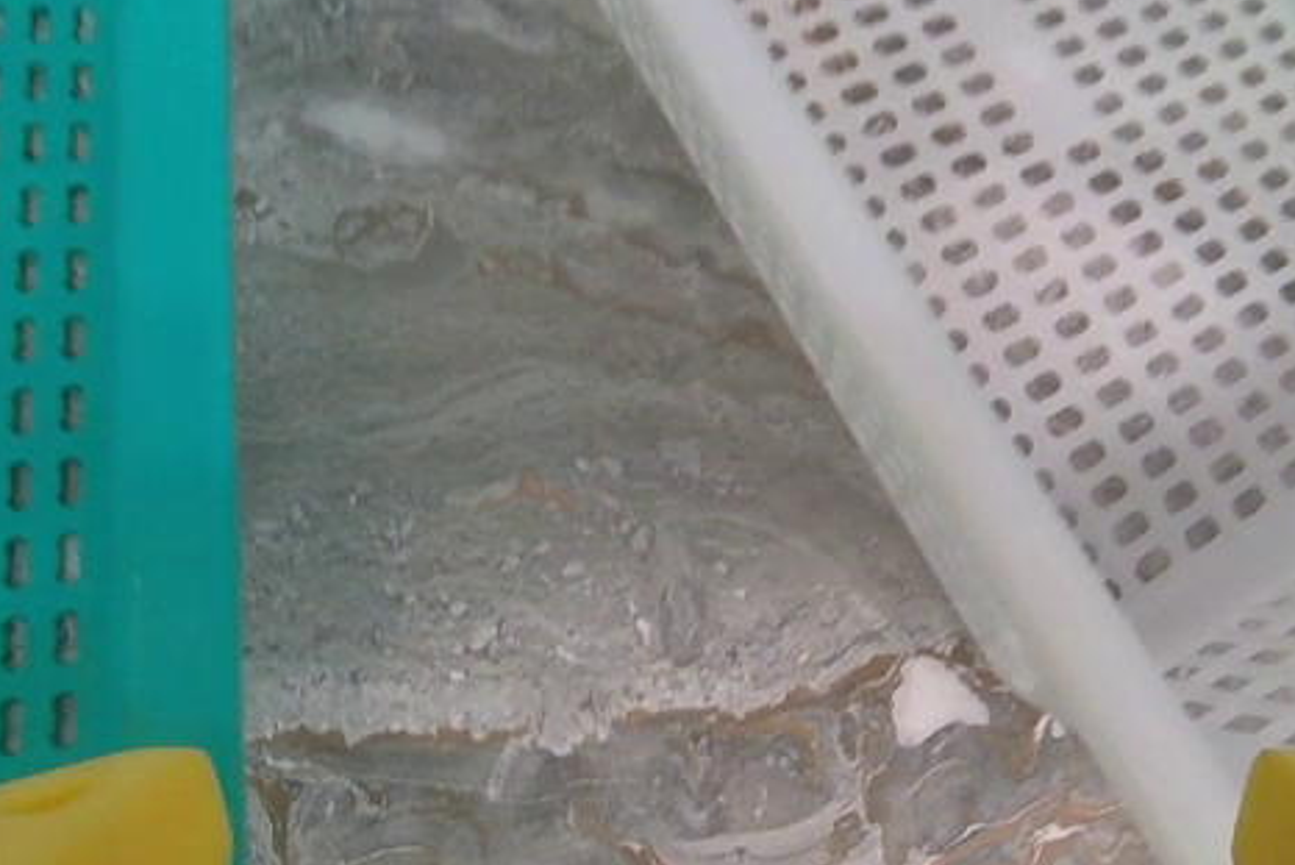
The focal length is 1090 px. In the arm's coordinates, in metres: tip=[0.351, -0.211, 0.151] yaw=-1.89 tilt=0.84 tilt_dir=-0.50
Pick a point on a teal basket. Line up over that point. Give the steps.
Teal basket: at (23, 449)
Going straight down, the gripper lands at: (596, 820)
Error right in the image ≈ -0.116 m
Error up in the image ≈ 0.067 m
Image right, in the arm's axes = (cos(yaw), sin(yaw)) = (cos(-1.89), sin(-1.89)) = (-0.314, -0.949)
Image up, in the arm's axes = (-sin(yaw), cos(yaw)) = (0.949, -0.314)
Move = error right * image right + error up * image up = -0.116 * (-0.314, -0.949) + 0.067 * (0.949, -0.314) = (0.100, 0.089) m
Goal = tip + move = (0.351, -0.211) + (0.100, 0.089) = (0.451, -0.122) m
Distance to move = sqrt(0.100^2 + 0.089^2) = 0.134 m
Lined up to begin with (within 0.02 m)? 0.134 >= 0.02, so no
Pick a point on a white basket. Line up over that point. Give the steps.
White basket: at (1165, 282)
Going straight down, the gripper lands at: (596, 820)
Error right in the image ≈ 0.135 m
Error up in the image ≈ 0.127 m
Image right, in the arm's axes = (cos(yaw), sin(yaw)) = (cos(-1.89), sin(-1.89)) = (-0.314, -0.949)
Image up, in the arm's axes = (-sin(yaw), cos(yaw)) = (0.949, -0.314)
Move = error right * image right + error up * image up = 0.135 * (-0.314, -0.949) + 0.127 * (0.949, -0.314) = (0.078, -0.168) m
Goal = tip + move = (0.351, -0.211) + (0.078, -0.168) = (0.429, -0.379) m
Distance to move = sqrt(0.078^2 + (-0.168)^2) = 0.185 m
Lined up to begin with (within 0.02 m)? 0.185 >= 0.02, so no
